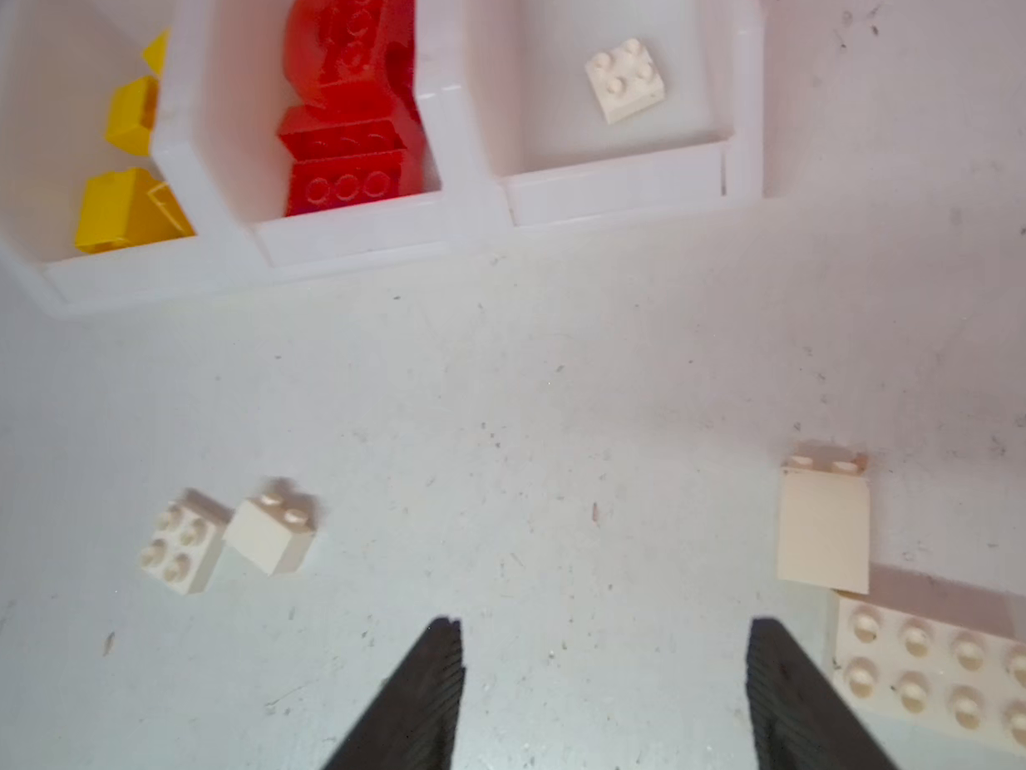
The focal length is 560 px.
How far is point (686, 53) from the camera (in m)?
0.29
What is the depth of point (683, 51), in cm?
28.7
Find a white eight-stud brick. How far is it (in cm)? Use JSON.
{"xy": [940, 668], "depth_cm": 18.8}
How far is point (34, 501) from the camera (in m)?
0.30
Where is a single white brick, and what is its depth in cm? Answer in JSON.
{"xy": [624, 77], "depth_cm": 27.9}
